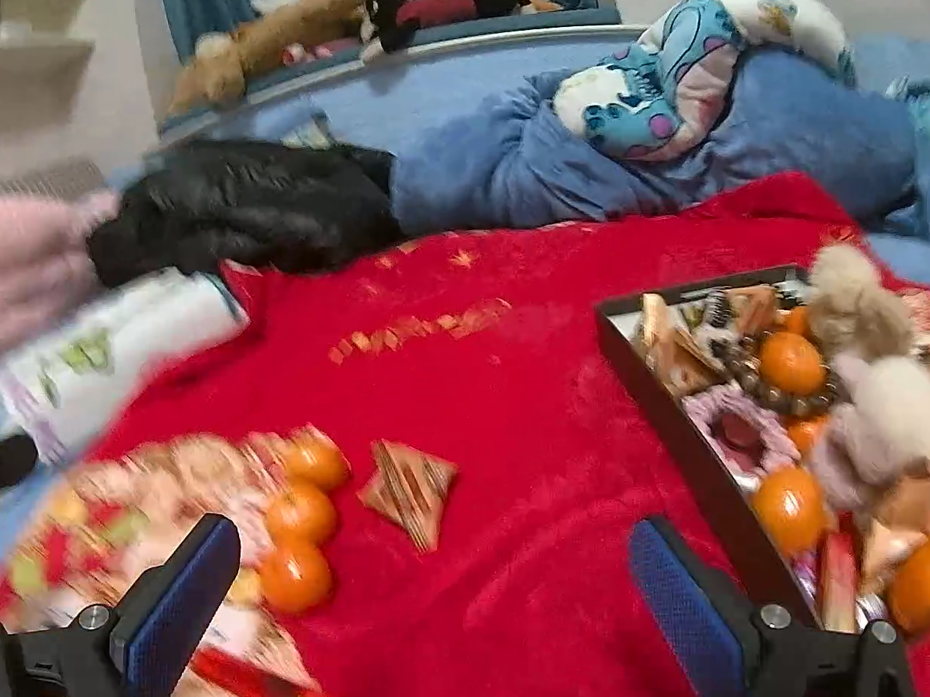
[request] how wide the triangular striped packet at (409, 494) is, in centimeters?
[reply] It measures about 4.3 cm.
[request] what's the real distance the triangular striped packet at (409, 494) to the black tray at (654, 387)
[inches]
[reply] 6.0 in or so.
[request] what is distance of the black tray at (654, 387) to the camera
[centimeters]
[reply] Depth: 24.7 cm.
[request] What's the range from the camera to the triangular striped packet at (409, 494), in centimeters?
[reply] I'd say 23.1 cm.
